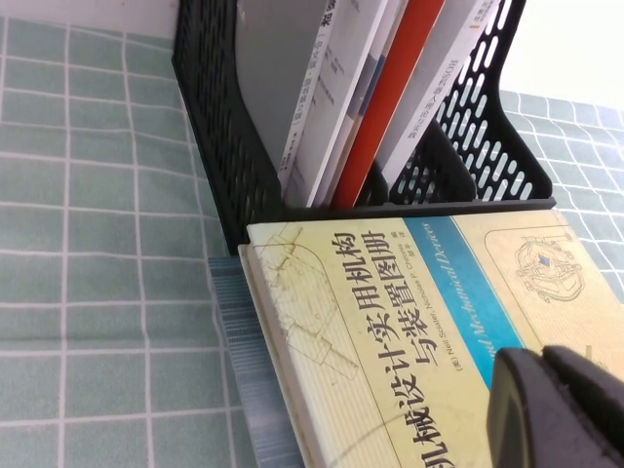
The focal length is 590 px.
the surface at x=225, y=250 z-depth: 47cm.
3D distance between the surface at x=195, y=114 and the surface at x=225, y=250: 14cm.
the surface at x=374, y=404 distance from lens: 30cm.
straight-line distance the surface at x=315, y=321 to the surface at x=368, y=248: 7cm.
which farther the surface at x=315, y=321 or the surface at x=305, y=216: The surface at x=305, y=216.
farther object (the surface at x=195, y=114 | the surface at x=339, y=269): The surface at x=195, y=114.
